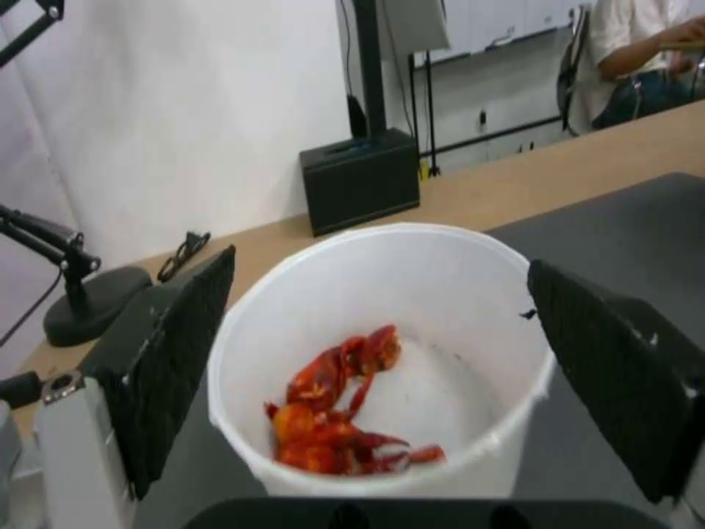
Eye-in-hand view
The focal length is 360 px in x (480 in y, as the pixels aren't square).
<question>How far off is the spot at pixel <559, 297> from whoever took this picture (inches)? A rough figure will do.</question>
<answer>4 inches.</answer>
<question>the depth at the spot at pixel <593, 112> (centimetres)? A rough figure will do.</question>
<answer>194 centimetres.</answer>
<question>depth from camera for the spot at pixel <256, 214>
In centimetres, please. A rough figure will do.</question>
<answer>73 centimetres.</answer>
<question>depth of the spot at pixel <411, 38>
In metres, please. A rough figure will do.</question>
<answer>1.74 metres.</answer>
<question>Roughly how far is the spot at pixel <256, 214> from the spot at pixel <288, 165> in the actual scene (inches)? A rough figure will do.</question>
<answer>4 inches.</answer>
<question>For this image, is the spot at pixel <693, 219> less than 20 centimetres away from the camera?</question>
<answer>No.</answer>
